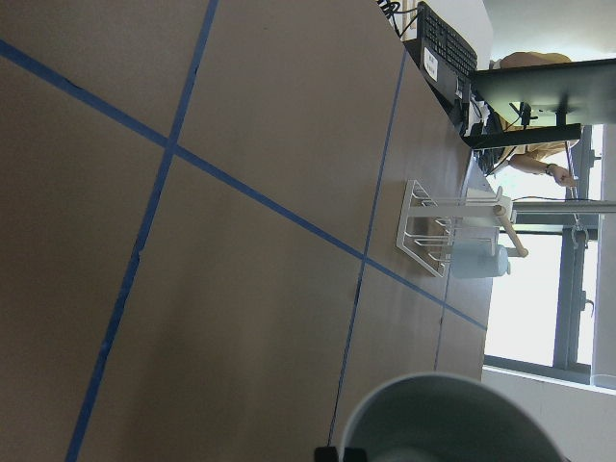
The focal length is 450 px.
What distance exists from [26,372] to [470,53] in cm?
142.3

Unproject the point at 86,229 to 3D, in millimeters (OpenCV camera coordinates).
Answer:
(-177, -3, 357)

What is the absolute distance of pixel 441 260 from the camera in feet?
3.246

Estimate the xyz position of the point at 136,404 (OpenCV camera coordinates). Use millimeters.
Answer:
(-153, 152, 398)

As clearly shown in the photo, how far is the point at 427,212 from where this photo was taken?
80.3cm

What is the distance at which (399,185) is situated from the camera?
0.820 metres

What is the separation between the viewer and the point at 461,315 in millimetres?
1140

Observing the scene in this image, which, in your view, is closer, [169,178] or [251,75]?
[169,178]

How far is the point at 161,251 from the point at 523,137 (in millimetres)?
1072

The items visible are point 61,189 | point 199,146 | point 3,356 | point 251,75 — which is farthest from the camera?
point 251,75

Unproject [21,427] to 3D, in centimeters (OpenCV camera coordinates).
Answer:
(-20.8, 14.1, 32.3)

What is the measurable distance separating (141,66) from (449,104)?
0.912 meters

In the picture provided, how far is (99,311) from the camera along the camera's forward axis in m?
0.368

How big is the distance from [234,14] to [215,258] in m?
0.260

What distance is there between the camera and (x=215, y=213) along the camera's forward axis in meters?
0.465

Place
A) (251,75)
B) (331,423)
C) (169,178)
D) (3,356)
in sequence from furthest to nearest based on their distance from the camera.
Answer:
(331,423), (251,75), (169,178), (3,356)

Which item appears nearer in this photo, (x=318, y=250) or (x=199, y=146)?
(x=199, y=146)

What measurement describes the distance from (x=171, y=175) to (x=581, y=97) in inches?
40.39

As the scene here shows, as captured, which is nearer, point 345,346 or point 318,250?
point 318,250

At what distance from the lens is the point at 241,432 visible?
50.7cm

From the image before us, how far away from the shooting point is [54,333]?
0.340 metres

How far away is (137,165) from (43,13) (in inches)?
5.04

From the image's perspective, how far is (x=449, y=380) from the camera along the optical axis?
11.68 inches
